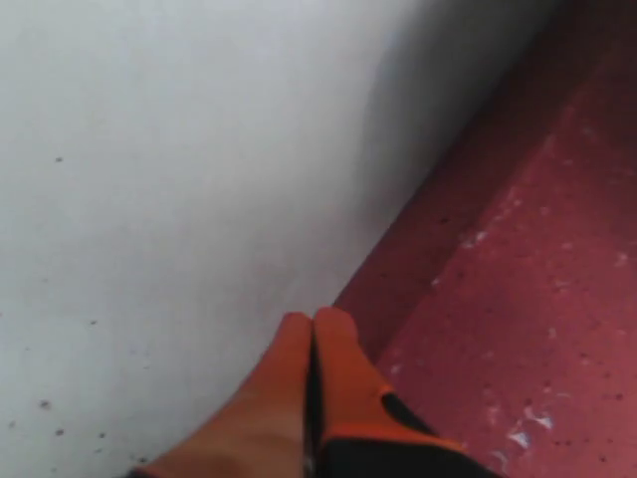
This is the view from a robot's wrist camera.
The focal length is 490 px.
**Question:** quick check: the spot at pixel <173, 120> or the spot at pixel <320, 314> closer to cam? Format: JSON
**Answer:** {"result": "spot at pixel <320, 314>"}

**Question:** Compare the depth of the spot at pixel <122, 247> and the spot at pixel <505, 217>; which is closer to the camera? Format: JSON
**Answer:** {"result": "spot at pixel <505, 217>"}

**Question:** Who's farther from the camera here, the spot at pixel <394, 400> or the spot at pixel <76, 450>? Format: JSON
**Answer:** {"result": "spot at pixel <76, 450>"}

